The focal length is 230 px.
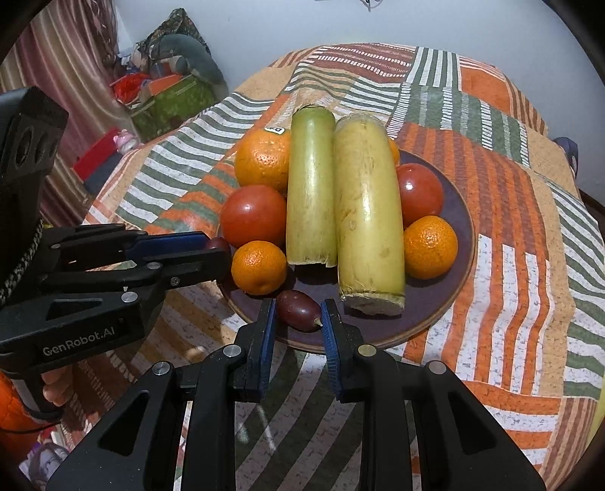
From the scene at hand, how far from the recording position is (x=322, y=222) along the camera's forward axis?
127 mm

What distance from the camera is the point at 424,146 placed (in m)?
0.210

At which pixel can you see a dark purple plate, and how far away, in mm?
(459, 211), 134 mm

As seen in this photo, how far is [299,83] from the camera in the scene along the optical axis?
1.019ft

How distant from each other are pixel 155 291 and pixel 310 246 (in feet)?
0.268

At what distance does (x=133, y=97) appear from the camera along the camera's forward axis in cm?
99.2

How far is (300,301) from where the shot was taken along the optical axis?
0.389 ft

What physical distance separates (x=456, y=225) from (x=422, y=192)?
37 millimetres

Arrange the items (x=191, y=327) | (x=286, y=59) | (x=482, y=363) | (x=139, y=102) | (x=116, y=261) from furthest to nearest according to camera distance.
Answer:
(x=139, y=102), (x=286, y=59), (x=191, y=327), (x=116, y=261), (x=482, y=363)

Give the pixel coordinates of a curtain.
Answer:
(49, 75)

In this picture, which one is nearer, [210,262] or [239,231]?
[210,262]

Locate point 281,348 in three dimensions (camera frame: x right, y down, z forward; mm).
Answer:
(-8, 55, 124)

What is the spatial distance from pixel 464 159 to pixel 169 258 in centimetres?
27.3

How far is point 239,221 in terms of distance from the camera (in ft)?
0.468

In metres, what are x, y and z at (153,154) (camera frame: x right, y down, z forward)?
(-0.214, -0.144, 0.281)

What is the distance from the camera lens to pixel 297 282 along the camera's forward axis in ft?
0.495

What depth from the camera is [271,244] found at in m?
0.137

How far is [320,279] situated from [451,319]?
8.7cm

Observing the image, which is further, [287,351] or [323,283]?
[323,283]
